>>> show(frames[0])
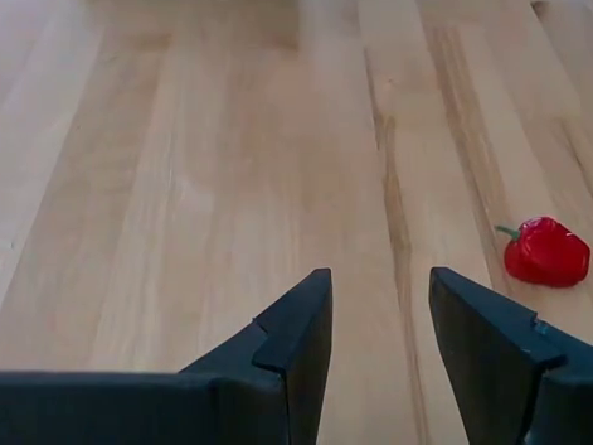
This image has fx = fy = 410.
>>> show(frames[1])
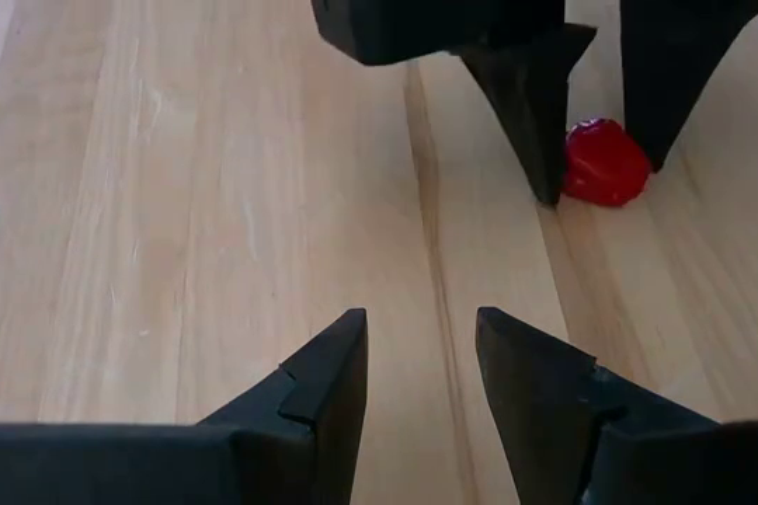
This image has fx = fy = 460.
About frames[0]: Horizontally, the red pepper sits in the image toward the right.
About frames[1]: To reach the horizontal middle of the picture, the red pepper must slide left.
